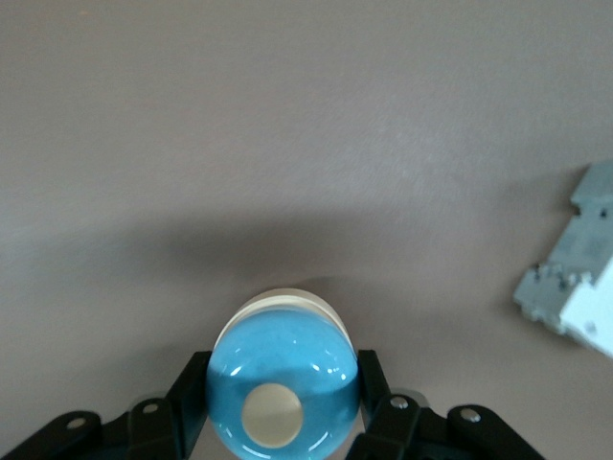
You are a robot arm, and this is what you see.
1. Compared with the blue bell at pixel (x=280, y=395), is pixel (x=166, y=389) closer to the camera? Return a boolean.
False
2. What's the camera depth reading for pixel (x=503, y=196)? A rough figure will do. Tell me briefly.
Approximately 171 mm.
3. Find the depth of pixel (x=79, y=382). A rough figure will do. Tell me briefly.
It's 181 mm away.
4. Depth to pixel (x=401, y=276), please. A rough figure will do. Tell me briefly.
It's 175 mm away.
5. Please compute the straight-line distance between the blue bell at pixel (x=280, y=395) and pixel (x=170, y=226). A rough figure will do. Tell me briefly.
That's roughly 96 mm.
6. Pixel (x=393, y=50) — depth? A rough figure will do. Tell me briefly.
Looks like 168 mm.
